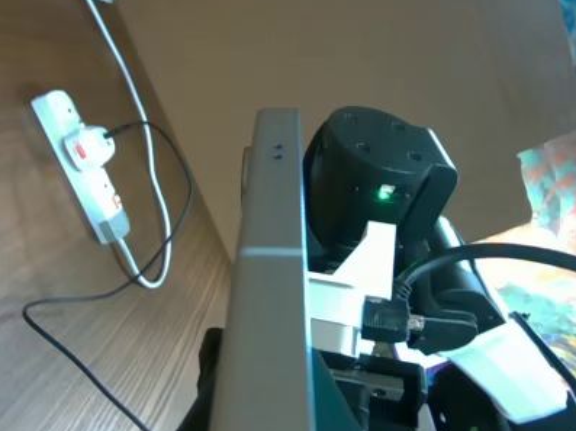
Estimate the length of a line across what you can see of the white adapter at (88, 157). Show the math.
True span ≈ 20.4 cm
Opposite edges: (55, 90), (126, 233)
Span in pixels = √((126 - 55)² + (233 - 90)²) = 160 px
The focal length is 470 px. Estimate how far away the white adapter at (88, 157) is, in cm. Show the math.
Distance from the camera = focal length · true span / span in pixels = 470 · 20.4 / 160 = 59.9 cm
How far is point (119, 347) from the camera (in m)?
0.582
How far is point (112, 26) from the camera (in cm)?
86.6
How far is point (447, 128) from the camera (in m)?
0.925
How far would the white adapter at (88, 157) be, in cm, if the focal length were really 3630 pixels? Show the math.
Distance from the camera = focal length · true span / span in pixels = 3630 · 20.4 / 160 = 462.8 cm
